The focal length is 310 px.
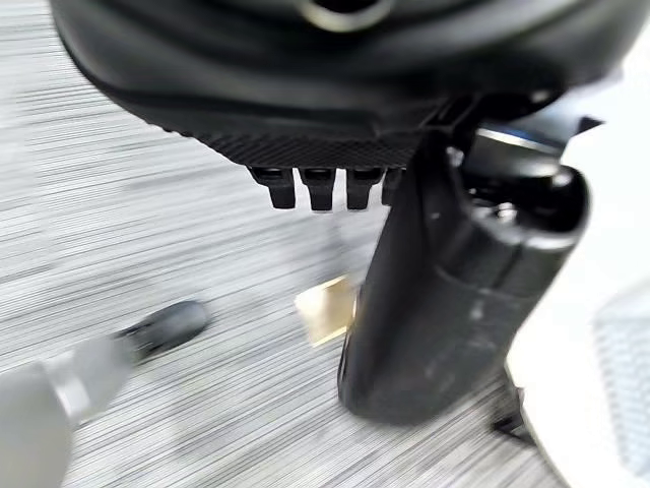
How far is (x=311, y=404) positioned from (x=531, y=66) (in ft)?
2.198

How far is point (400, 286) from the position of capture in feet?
0.204

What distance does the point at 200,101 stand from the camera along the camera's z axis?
51mm

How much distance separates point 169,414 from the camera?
550 mm

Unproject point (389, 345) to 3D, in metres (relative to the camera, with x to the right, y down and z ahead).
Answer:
(0.010, 0.019, 0.068)

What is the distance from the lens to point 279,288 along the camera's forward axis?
636mm

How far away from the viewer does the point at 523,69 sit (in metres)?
0.043

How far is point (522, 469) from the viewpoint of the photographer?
29.62 inches

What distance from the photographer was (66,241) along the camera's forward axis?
0.544 m

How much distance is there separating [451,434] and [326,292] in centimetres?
43.1

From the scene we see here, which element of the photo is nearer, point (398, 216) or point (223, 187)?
point (398, 216)

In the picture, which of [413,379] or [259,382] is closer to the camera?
[413,379]

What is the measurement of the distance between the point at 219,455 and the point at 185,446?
2.48 inches

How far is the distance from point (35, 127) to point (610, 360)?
99.3 centimetres

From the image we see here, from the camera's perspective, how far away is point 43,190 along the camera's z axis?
1.787ft

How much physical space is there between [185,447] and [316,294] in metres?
0.358

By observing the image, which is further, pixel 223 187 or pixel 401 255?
pixel 223 187

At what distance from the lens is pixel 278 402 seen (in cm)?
60.6

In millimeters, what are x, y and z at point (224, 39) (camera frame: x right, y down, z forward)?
(-16, -29, 41)

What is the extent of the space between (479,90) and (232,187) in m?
0.655

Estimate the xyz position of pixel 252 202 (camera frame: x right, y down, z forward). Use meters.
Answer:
(-0.191, -0.115, 0.647)
